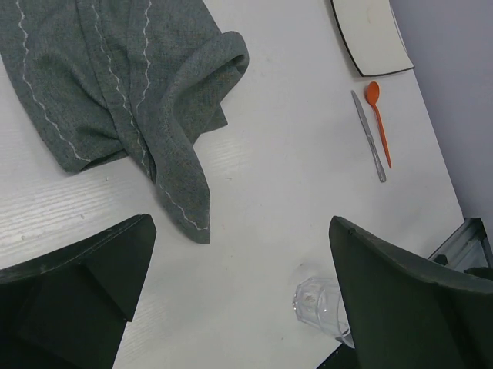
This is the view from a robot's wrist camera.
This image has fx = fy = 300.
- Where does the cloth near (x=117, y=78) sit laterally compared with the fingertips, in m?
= 0.147 to the left
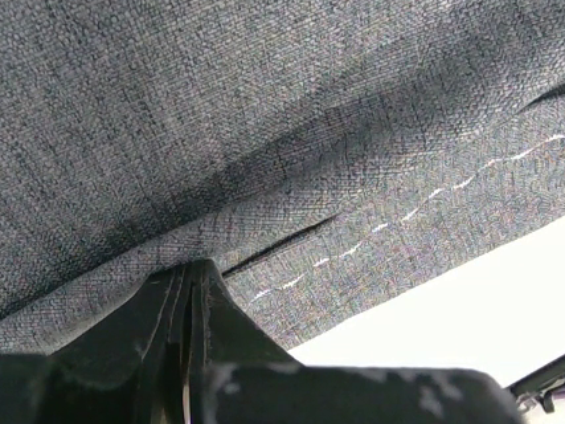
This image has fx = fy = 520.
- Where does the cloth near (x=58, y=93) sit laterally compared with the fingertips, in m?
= 0.024 to the left
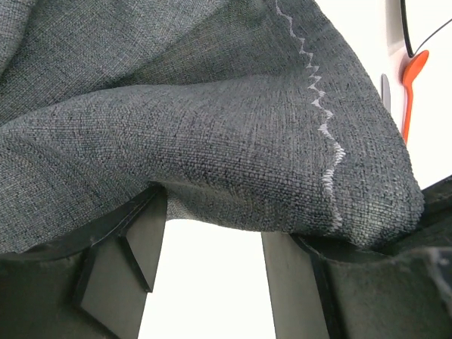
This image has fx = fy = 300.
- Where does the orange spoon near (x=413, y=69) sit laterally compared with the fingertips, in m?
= 0.240 to the right
